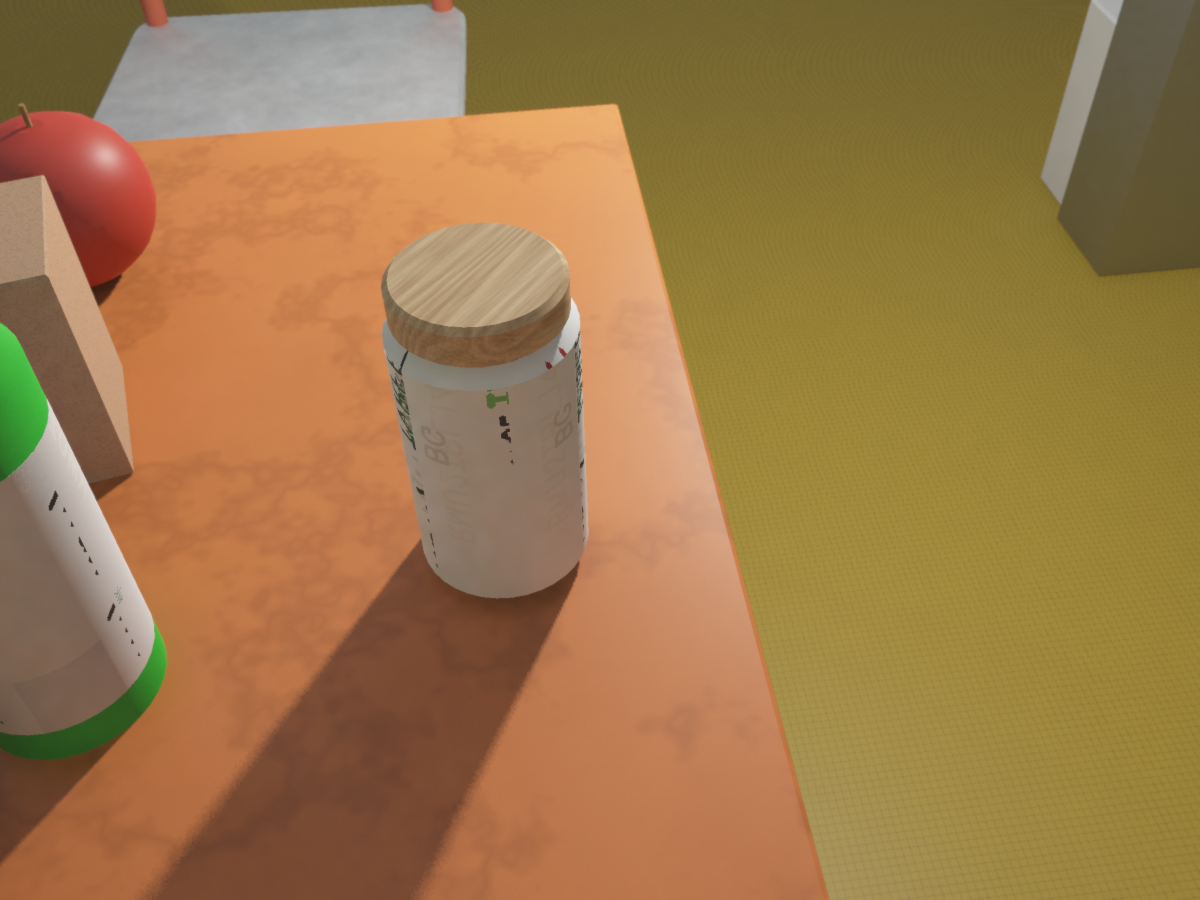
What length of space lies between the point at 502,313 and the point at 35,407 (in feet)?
0.417

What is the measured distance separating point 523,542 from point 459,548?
0.022 m

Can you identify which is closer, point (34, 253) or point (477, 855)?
point (477, 855)

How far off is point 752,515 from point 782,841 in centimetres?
117.2

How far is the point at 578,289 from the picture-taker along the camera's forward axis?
1.768 feet

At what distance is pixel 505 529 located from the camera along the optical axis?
37.8 cm

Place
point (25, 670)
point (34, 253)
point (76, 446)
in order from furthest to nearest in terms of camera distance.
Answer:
1. point (76, 446)
2. point (34, 253)
3. point (25, 670)

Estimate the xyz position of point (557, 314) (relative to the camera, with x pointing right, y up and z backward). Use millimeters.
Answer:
(-12, 40, -336)

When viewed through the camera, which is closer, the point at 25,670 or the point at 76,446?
the point at 25,670

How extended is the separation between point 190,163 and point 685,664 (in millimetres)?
415

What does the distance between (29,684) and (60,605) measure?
30 mm

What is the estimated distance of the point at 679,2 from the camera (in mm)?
2623

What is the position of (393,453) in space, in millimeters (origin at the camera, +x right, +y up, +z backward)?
(-83, -1, -464)

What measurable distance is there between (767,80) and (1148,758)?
5.158ft

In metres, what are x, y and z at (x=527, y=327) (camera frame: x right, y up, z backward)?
(-0.021, 0.035, -0.328)

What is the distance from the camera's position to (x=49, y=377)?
416 millimetres

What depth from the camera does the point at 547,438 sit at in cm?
35.8

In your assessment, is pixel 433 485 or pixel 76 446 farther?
pixel 76 446

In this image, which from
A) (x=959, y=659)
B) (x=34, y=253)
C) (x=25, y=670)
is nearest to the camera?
(x=25, y=670)

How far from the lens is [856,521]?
1.495 metres

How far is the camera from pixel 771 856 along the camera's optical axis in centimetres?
34.0

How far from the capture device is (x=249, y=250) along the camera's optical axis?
22.32 inches

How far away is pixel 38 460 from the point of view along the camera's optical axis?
0.307 metres
